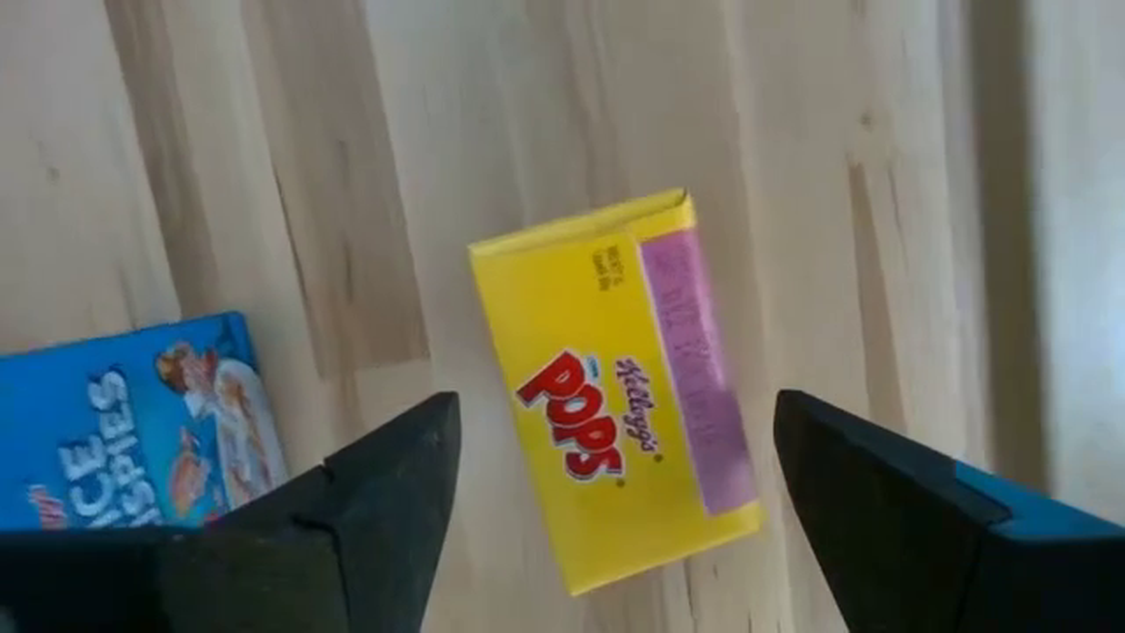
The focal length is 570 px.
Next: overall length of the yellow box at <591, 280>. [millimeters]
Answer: 67 mm
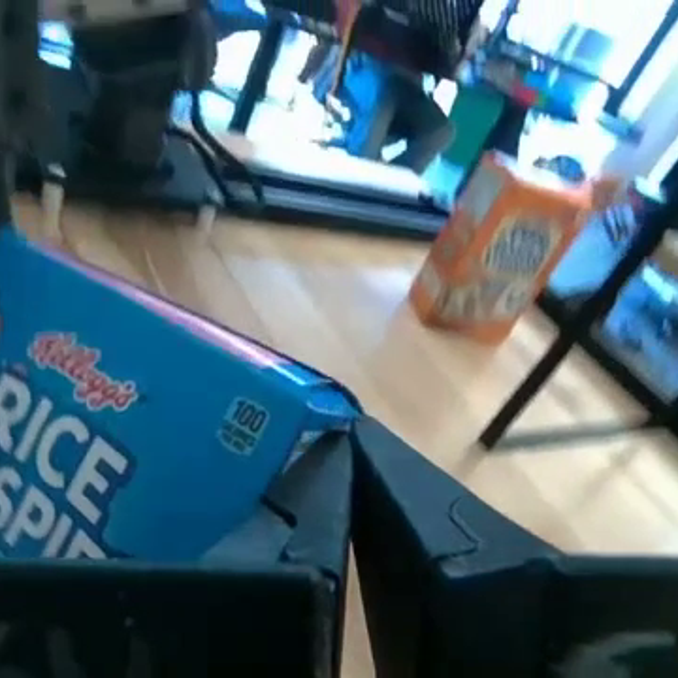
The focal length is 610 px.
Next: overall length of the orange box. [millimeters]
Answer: 124 mm
